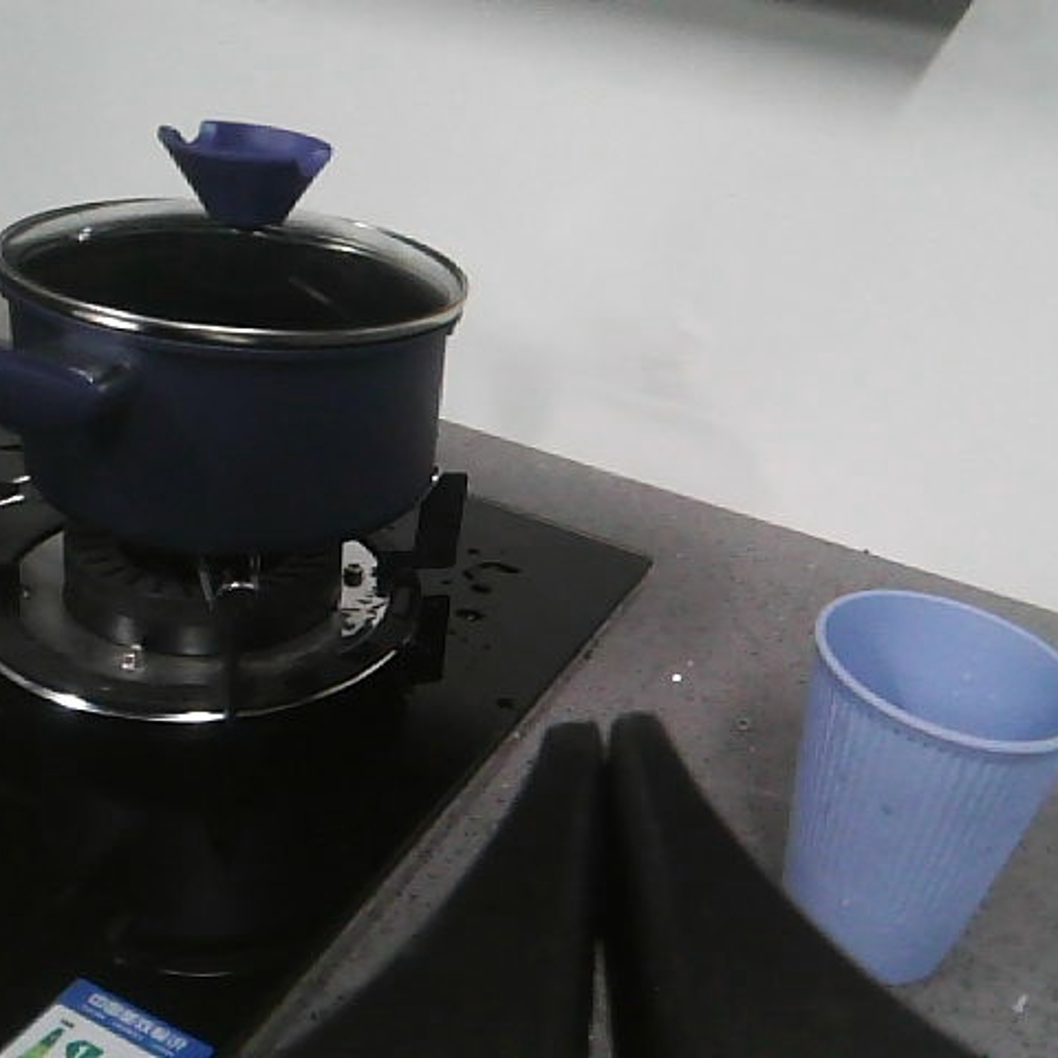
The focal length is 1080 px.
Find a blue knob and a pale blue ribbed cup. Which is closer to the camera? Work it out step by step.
Blue knob: at (245, 166), depth ≈ 36.4 cm
Pale blue ribbed cup: at (935, 776), depth ≈ 29.4 cm
Depths: 29.4 < 36.4
Closer: pale blue ribbed cup
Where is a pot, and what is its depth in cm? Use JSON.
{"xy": [234, 406], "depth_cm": 34.6}
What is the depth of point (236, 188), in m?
0.37
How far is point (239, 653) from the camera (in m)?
0.42
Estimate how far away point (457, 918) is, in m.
0.08
